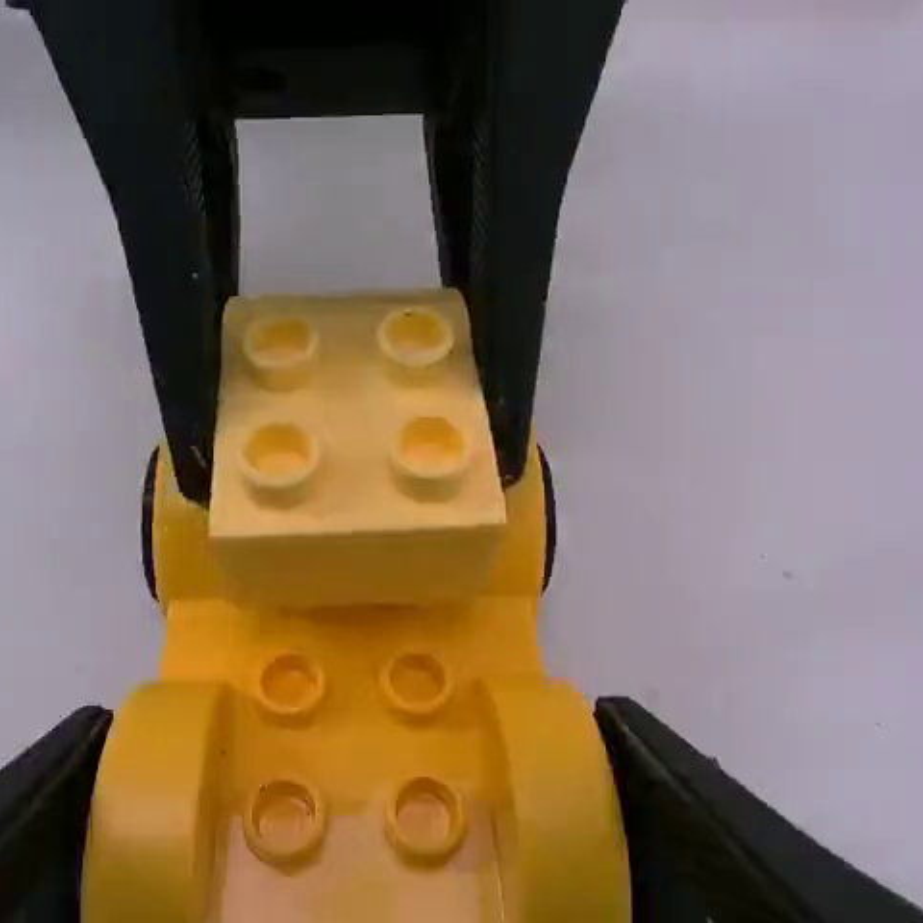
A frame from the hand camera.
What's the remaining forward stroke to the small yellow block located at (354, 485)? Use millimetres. Estimated 8 mm.
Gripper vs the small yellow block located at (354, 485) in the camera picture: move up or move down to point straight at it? Up, in the camera frame.
